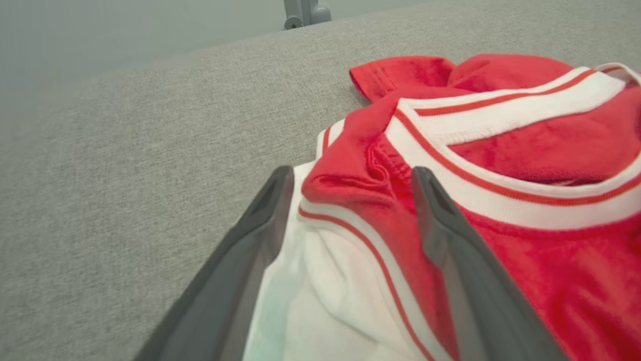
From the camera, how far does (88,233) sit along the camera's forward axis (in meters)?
0.14

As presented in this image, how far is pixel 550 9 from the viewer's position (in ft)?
0.79

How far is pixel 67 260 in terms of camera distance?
13.7 centimetres

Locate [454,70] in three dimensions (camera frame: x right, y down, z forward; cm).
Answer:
(8.5, -7.0, 17.7)

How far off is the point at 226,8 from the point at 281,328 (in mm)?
480

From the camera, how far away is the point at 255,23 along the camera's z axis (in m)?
0.48

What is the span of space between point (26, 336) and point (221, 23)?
460 millimetres

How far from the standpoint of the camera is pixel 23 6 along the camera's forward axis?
0.34m

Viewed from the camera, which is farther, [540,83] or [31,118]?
[31,118]

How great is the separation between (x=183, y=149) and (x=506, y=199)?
0.16 metres

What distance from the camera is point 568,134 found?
126 millimetres

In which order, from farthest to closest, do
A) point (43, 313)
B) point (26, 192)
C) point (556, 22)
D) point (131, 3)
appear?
point (131, 3)
point (556, 22)
point (26, 192)
point (43, 313)

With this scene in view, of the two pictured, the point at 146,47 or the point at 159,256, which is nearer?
the point at 159,256

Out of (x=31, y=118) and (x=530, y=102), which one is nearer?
(x=530, y=102)

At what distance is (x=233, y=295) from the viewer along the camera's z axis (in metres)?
0.07

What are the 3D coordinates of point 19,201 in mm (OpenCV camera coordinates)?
(-156, 11, 157)

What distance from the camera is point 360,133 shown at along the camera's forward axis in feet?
0.45

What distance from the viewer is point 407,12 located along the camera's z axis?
0.24m

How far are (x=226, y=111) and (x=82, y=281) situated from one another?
0.11m

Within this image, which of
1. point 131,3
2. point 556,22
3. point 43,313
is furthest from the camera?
point 131,3

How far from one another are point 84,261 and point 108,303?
0.085 feet

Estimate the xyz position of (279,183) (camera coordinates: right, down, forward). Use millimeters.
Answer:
(-13, 1, 98)

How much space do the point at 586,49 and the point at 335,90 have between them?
20.1cm
